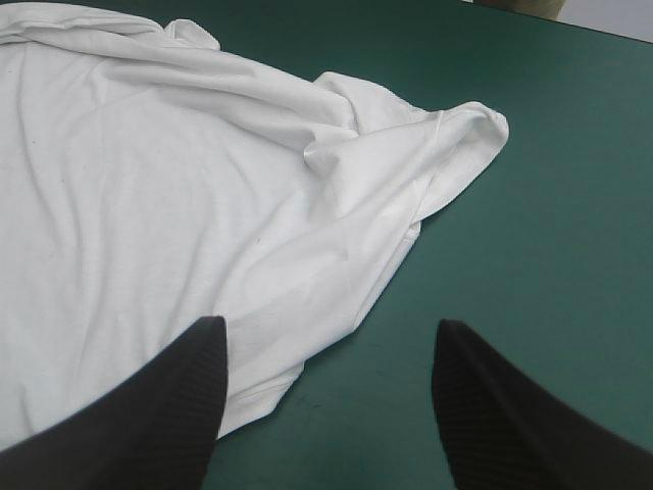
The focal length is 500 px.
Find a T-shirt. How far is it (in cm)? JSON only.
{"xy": [185, 181], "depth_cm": 49.8}
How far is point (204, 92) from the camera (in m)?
0.537
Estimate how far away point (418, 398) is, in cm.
41.1
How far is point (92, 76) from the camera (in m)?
0.554
